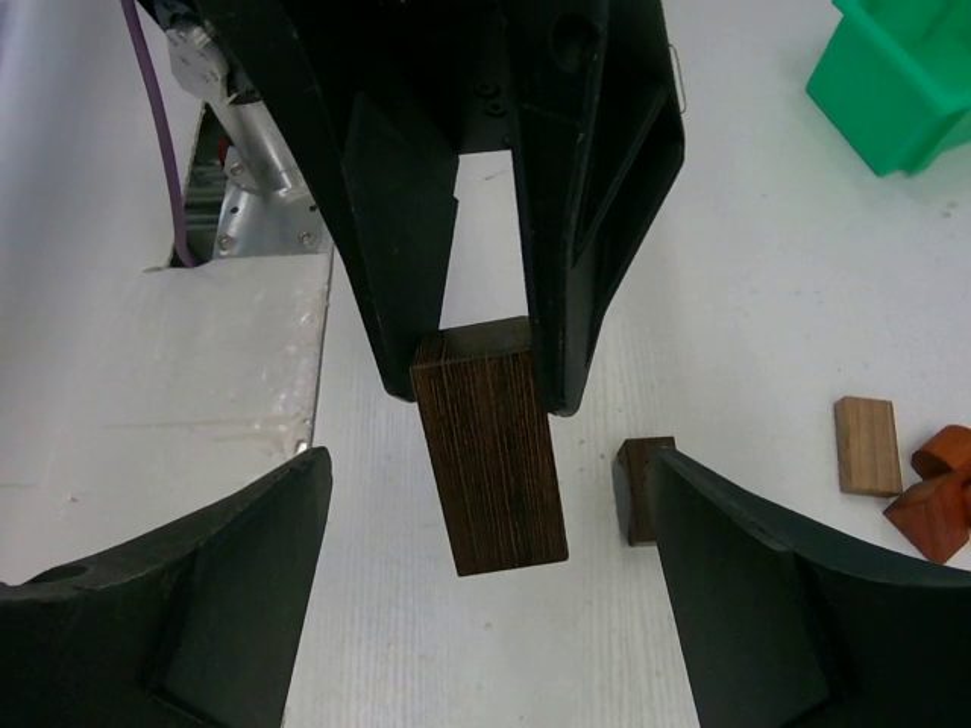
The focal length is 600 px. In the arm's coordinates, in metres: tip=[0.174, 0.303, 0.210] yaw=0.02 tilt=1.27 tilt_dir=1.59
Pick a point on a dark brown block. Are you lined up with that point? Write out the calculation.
Dark brown block: at (489, 445)
Going straight down, the gripper lands at: (492, 445)
Gap right in the image ~ -0.001 m
Gap up in the image ~ 0.000 m
Image right, in the arm's axes = (cos(yaw), sin(yaw)) = (cos(0.02), sin(0.02)) = (1.000, 0.020)
Image up, in the arm's axes = (-sin(yaw), cos(yaw)) = (-0.020, 1.000)
Move = gap right * image right + gap up * image up = -0.001 * (1.000, 0.020) + 0.000 * (-0.020, 1.000) = (-0.001, 0.000) m
Goal = tip + move = (0.174, 0.303) + (-0.001, 0.000) = (0.173, 0.303) m
Length of the move = sqrt((-0.001)**2 + 0.000**2) = 0.001 m
Lined up (within 0.02 m)? 0.001 < 0.02, so yes
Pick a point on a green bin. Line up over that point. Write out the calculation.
Green bin: at (905, 61)
Going straight down, the gripper lands at: (492, 445)
Gap right in the image ~ 0.270 m
Gap up in the image ~ 0.300 m
Image right, in the arm's axes = (cos(yaw), sin(yaw)) = (cos(0.02), sin(0.02)) = (1.000, 0.020)
Image up, in the arm's axes = (-sin(yaw), cos(yaw)) = (-0.020, 1.000)
Move = gap right * image right + gap up * image up = 0.270 * (1.000, 0.020) + 0.300 * (-0.020, 1.000) = (0.264, 0.305) m
Goal = tip + move = (0.174, 0.303) + (0.264, 0.305) = (0.438, 0.608) m
Length of the move = sqrt(0.264**2 + 0.305**2) = 0.403 m
Lined up to begin with (within 0.02 m)? 0.403 >= 0.02, so no
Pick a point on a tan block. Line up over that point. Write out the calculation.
Tan block: at (867, 445)
Going straight down, the gripper lands at: (492, 445)
Gap right in the image ~ 0.224 m
Gap up in the image ~ 0.058 m
Image right, in the arm's axes = (cos(yaw), sin(yaw)) = (cos(0.02), sin(0.02)) = (1.000, 0.020)
Image up, in the arm's axes = (-sin(yaw), cos(yaw)) = (-0.020, 1.000)
Move = gap right * image right + gap up * image up = 0.224 * (1.000, 0.020) + 0.058 * (-0.020, 1.000) = (0.223, 0.062) m
Goal = tip + move = (0.174, 0.303) + (0.223, 0.062) = (0.397, 0.365) m
Length of the move = sqrt(0.223**2 + 0.062**2) = 0.231 m
Lined up to begin with (within 0.02 m)? 0.231 >= 0.02, so no
